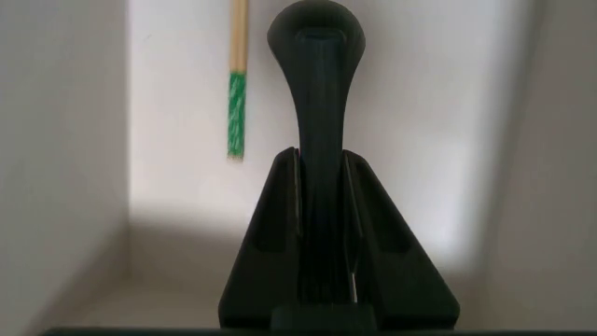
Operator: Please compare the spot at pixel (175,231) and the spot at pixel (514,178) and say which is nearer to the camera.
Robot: The spot at pixel (514,178).
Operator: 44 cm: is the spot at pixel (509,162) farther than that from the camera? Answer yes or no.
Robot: No.
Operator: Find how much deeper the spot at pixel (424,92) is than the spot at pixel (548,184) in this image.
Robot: Roughly 4.9 cm.
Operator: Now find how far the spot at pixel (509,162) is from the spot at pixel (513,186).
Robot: Roughly 1.9 cm.
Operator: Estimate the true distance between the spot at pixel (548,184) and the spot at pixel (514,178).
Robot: Roughly 3.7 cm.
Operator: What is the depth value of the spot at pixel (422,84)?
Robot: Roughly 25.0 cm.
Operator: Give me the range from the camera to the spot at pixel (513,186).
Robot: Roughly 23.8 cm.
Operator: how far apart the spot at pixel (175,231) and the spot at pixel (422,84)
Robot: Roughly 25.9 cm.
